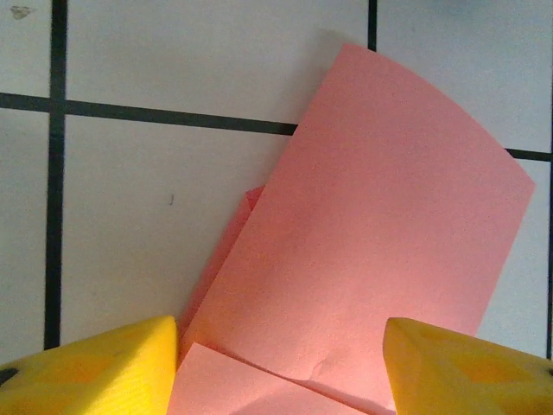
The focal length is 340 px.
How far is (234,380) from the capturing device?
10.1 centimetres

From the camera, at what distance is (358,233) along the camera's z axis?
4.46 inches

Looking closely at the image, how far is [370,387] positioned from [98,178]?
10.8 centimetres

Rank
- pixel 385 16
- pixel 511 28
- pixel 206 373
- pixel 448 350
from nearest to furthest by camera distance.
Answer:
pixel 448 350, pixel 206 373, pixel 385 16, pixel 511 28

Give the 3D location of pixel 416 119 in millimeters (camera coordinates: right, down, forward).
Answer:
(50, -32, 120)

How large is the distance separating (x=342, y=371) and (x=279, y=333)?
0.026 meters

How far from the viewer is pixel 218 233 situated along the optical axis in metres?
0.107

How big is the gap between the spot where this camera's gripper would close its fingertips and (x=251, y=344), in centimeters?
1.4

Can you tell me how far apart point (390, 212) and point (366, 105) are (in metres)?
0.037

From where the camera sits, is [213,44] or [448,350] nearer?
[448,350]

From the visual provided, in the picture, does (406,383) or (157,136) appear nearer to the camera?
(406,383)

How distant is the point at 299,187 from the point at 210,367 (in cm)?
6.0

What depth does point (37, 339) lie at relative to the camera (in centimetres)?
9.2

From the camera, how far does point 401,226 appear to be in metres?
0.119

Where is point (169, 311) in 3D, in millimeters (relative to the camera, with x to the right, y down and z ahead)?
(-32, 31, 103)

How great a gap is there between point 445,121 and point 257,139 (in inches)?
2.76

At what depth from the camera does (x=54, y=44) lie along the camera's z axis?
93mm

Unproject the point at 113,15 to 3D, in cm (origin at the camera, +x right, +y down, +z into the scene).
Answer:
(-4.6, -5.6, 9.7)

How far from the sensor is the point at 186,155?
0.342 ft

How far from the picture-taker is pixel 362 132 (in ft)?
0.374

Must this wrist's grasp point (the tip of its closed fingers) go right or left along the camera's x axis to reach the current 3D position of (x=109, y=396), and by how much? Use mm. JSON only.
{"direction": "left", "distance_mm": 30}

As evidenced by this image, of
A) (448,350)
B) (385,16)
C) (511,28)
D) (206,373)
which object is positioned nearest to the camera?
(448,350)

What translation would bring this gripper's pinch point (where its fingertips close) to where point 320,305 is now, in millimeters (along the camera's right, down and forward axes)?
(13, -4, 15)

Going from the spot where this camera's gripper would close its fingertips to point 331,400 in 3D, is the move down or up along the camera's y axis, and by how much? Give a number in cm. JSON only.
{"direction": "down", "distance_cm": 2.8}

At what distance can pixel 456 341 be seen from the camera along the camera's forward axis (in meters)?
0.075

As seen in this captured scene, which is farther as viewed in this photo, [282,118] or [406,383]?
[282,118]

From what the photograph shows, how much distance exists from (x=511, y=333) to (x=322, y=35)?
14.8 centimetres
